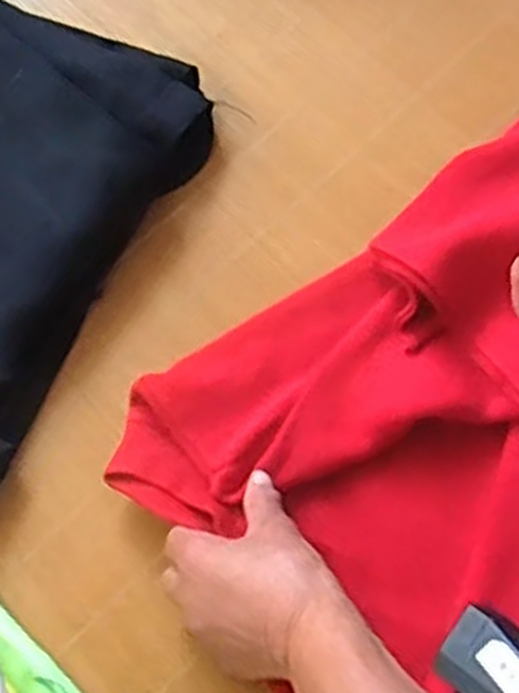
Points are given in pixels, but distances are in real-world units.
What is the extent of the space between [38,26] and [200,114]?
0.482ft

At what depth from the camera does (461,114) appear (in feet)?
2.062

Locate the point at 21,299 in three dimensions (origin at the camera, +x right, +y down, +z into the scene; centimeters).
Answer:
(-15.2, -3.3, 57.4)

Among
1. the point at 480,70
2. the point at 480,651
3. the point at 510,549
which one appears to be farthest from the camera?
the point at 480,70

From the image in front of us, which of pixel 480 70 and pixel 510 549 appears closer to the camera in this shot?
pixel 510 549

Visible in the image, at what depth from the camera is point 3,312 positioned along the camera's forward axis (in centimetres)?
57.3

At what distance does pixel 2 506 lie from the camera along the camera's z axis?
570 millimetres

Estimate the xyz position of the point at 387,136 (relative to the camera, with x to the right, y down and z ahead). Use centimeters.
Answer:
(9.2, -15.3, 62.7)

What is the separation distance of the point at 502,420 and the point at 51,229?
0.989ft

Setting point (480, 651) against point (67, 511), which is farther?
point (67, 511)

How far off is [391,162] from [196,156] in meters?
0.139

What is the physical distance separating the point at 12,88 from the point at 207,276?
0.635ft

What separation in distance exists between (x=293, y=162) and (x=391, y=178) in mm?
70

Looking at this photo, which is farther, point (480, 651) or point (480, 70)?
point (480, 70)

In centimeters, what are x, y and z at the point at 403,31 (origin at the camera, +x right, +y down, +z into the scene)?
(11.0, -24.0, 64.7)

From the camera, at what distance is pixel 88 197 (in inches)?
22.62

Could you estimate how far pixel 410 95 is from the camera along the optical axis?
63.2cm

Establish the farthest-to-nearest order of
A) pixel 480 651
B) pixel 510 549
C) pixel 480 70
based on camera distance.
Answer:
1. pixel 480 70
2. pixel 510 549
3. pixel 480 651

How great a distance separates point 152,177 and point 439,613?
0.313m

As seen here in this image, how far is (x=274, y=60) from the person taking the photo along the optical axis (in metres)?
0.644

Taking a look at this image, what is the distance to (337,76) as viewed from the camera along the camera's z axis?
2.101 ft

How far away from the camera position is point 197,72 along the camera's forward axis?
626 mm

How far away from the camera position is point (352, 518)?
1.776 ft
